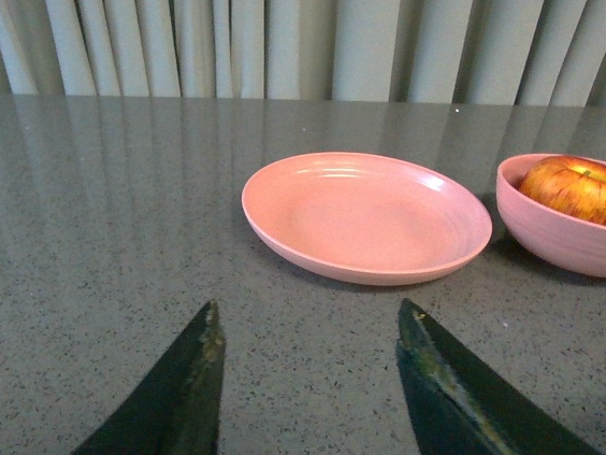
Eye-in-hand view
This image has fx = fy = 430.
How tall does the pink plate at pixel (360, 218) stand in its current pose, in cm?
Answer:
3
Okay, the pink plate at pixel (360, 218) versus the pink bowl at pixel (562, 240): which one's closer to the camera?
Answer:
pink bowl
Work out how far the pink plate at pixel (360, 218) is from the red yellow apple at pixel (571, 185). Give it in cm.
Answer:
15
